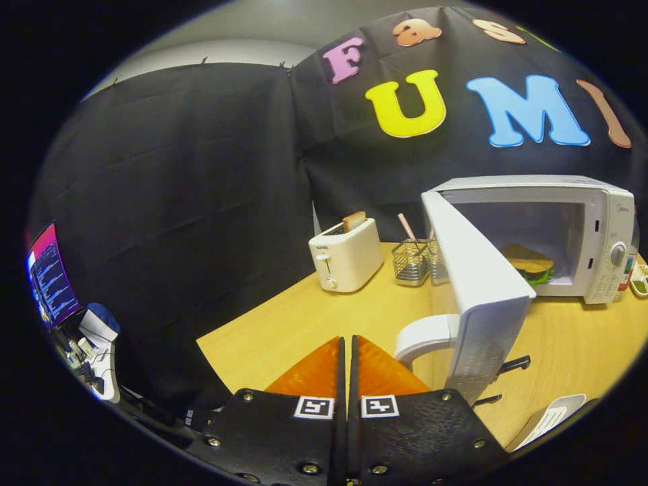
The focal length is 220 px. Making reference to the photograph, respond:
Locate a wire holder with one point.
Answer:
(411, 262)

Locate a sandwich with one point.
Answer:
(526, 263)

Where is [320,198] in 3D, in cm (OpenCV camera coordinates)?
(-2.1, -24.7, 104.2)

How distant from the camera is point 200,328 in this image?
0.763 metres

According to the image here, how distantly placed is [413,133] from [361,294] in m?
0.632

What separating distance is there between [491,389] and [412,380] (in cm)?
21.4

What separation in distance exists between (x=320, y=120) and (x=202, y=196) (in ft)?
2.094

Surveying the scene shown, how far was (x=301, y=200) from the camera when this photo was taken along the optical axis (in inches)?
40.76

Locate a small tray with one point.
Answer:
(643, 280)

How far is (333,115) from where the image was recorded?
830 mm

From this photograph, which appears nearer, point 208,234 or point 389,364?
point 389,364

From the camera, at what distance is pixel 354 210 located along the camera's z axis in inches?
36.75

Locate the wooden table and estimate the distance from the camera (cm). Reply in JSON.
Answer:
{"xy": [291, 324], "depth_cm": 46.1}

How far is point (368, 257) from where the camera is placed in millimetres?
554

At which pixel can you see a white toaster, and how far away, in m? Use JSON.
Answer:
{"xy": [345, 255], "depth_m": 0.492}

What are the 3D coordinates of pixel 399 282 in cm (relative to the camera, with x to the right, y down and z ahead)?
(18.0, 10.9, 50.3)

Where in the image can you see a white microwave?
(595,229)

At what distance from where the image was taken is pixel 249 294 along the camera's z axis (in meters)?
0.898

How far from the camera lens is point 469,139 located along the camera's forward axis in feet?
1.658

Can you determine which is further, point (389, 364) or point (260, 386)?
point (260, 386)

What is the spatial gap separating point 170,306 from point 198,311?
0.414 ft

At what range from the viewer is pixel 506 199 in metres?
0.241
